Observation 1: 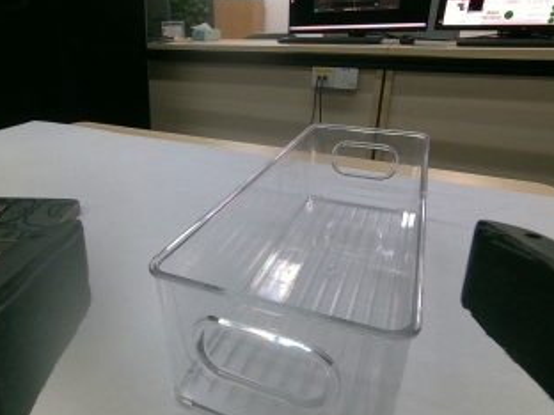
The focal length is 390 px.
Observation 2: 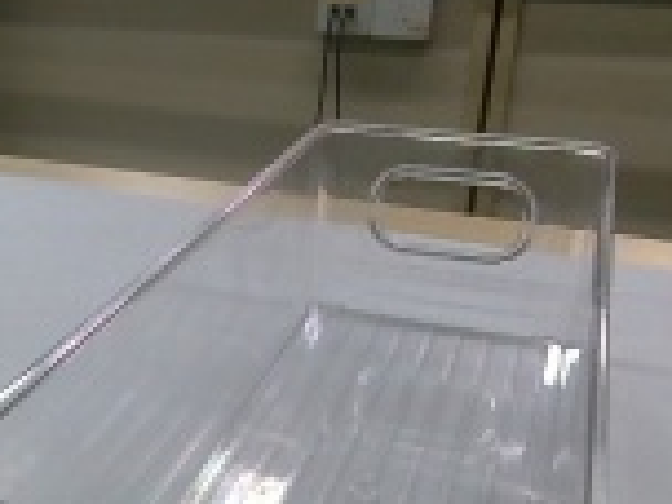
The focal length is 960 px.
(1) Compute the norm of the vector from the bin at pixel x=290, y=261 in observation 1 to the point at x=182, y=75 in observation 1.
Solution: Straight line: 1.62 metres.
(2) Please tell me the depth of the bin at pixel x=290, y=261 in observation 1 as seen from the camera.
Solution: I'd say 0.29 metres.
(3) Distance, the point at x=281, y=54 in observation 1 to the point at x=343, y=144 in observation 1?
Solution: Approximately 1.18 metres.
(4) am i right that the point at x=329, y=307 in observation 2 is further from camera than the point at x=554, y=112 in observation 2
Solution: nope
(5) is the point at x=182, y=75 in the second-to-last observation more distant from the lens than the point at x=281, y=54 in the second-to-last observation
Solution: yep
